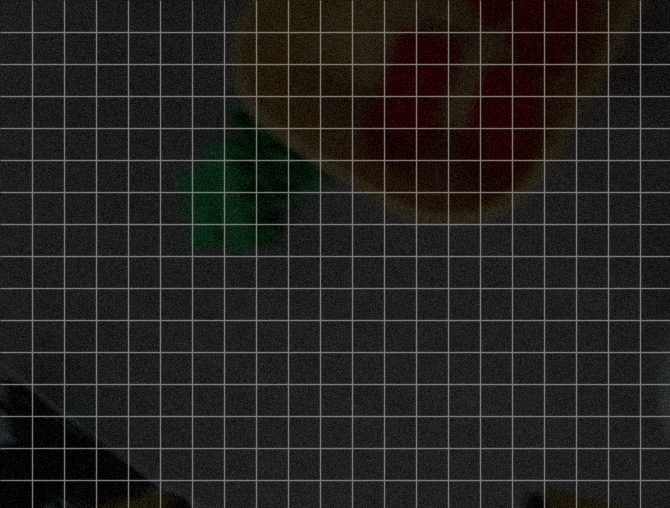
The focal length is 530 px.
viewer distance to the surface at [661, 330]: 23 cm.
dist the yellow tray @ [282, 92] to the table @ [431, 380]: 18 cm.
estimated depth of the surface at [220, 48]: 32 cm.
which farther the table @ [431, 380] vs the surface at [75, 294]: The surface at [75, 294].
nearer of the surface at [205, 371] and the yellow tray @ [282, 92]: The yellow tray @ [282, 92].
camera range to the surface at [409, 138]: 26 cm.
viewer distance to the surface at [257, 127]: 29 cm.
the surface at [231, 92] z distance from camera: 32 cm.
